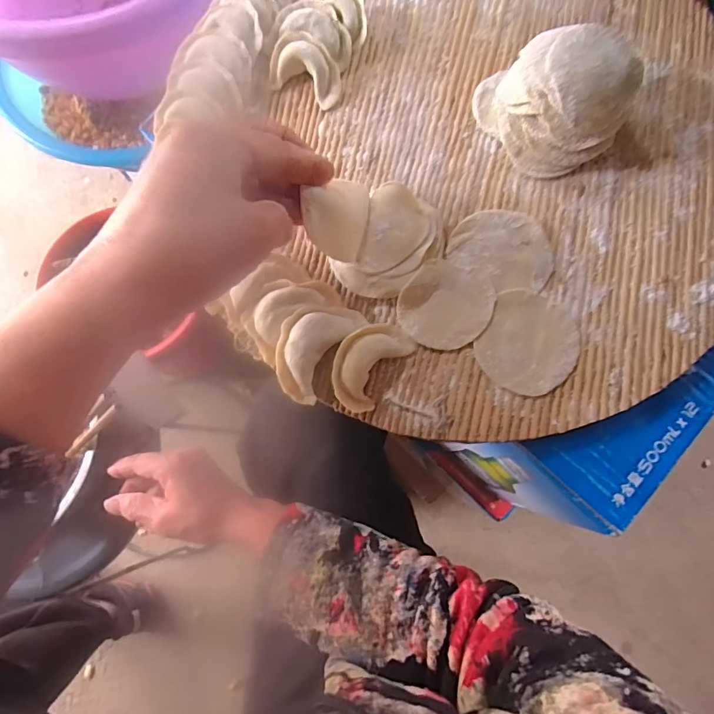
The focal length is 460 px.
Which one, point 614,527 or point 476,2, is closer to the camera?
point 614,527

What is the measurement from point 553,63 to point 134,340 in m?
0.270

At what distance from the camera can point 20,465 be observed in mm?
175

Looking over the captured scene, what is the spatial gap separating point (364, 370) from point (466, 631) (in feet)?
0.647

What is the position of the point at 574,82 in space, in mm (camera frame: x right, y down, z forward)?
(123, -155, 260)

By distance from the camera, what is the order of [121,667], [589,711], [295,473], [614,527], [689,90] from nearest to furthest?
[589,711] → [614,527] → [689,90] → [295,473] → [121,667]

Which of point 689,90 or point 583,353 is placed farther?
point 689,90

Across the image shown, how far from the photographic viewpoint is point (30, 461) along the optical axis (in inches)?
6.99

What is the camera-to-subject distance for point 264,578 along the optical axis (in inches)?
13.72

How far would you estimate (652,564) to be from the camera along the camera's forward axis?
90.3cm

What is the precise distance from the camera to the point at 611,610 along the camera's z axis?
2.892ft

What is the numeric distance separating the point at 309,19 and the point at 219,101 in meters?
0.082

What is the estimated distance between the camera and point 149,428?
524mm

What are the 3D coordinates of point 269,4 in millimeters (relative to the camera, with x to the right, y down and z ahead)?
(-62, -248, 323)

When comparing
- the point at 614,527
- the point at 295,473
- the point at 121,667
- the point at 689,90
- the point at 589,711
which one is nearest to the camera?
the point at 589,711

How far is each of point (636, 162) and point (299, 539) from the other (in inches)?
13.99

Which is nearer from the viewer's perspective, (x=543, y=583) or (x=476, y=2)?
(x=476, y=2)

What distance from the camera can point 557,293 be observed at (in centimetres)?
28.4

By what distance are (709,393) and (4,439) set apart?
0.363 meters

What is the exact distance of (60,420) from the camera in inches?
7.37

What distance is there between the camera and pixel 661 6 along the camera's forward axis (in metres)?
0.324

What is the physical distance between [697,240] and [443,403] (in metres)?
0.190

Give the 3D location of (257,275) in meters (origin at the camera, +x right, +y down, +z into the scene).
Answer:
(-0.060, -0.049, 0.277)
